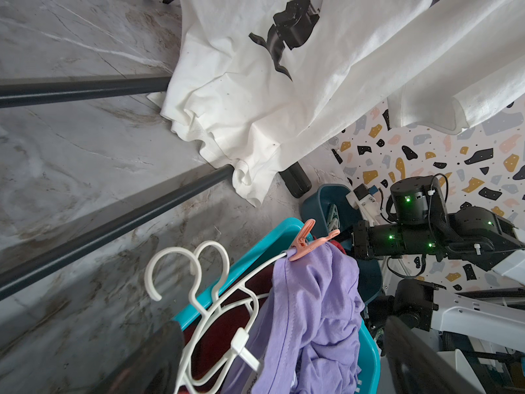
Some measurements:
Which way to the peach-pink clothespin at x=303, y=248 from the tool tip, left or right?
Right.
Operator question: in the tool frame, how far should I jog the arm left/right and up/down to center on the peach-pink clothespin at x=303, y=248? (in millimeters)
24 mm right; 77 mm down.
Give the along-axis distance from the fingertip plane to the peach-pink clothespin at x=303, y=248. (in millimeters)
155 mm.
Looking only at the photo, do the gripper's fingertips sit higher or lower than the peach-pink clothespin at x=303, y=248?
Lower.
